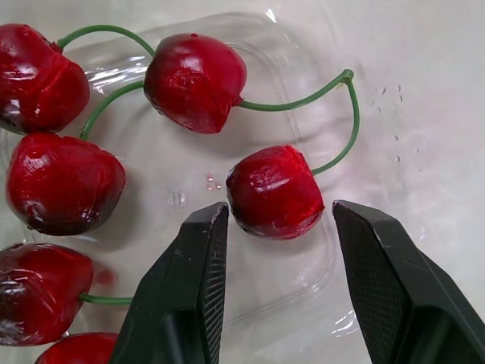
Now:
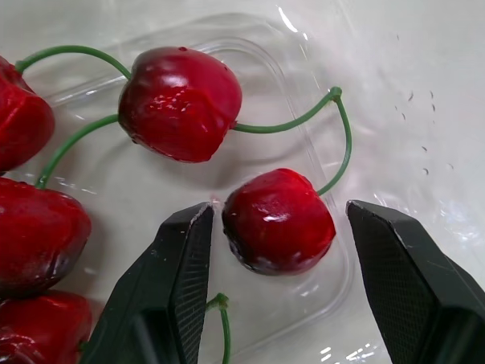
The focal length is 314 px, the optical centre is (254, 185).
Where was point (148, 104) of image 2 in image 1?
moved
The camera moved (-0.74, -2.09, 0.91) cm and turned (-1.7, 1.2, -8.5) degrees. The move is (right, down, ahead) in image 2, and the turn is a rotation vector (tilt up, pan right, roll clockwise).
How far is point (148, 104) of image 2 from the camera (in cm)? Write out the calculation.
In image 1: it moved, so can't triangulate
Depth by eye ≈ 7.9 cm
